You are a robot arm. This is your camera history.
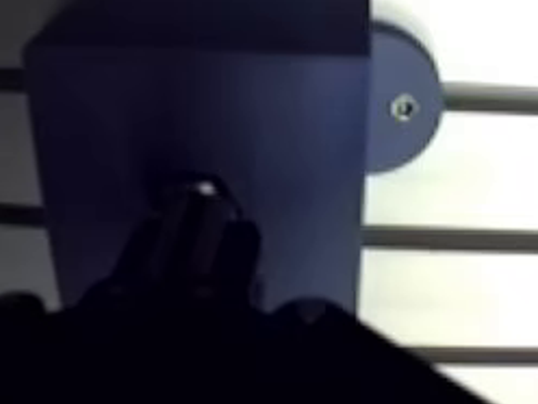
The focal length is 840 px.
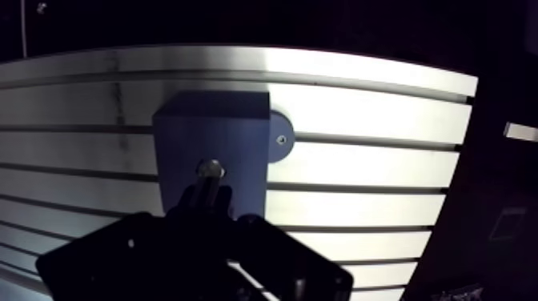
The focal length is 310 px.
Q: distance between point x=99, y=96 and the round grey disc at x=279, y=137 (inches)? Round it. about 7 in
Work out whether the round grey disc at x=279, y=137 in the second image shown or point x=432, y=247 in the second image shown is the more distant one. point x=432, y=247 in the second image shown
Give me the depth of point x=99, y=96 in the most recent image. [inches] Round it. about 10 in
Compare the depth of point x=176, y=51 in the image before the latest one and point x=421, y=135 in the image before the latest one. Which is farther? point x=421, y=135 in the image before the latest one
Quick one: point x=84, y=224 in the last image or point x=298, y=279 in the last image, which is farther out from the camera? point x=84, y=224 in the last image
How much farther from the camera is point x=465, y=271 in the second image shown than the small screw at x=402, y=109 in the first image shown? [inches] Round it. 57 in
